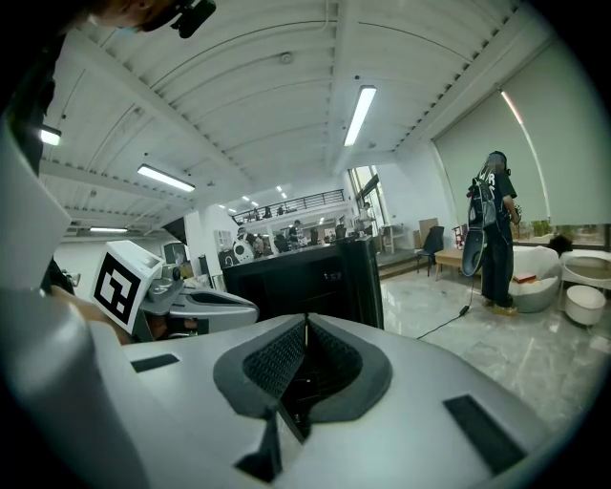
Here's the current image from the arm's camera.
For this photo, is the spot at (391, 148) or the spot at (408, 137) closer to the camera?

spot at (408, 137)

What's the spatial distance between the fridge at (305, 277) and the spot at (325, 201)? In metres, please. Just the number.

3.99

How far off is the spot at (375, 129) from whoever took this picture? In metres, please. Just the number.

2.23

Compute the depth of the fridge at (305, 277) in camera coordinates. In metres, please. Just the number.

0.50

